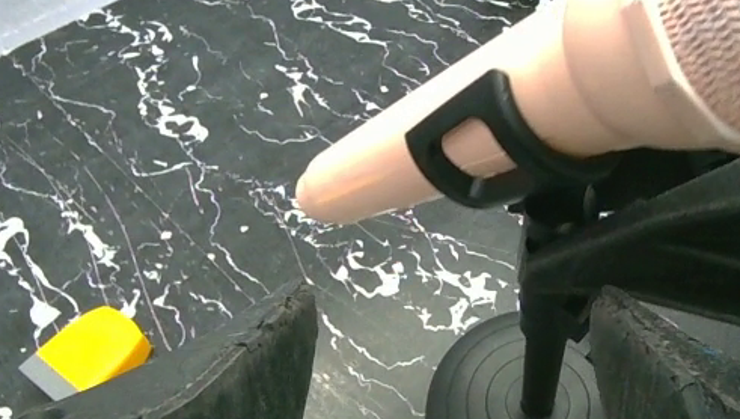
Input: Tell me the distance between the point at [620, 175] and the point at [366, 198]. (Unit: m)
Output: Around 0.074 m
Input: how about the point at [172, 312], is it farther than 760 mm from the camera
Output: No
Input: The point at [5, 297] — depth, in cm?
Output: Around 41.5 cm
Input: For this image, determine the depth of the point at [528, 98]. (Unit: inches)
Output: Around 5.2 in
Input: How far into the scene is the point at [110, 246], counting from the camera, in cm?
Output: Around 43.1 cm
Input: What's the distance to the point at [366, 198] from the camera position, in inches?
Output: Around 7.4 in
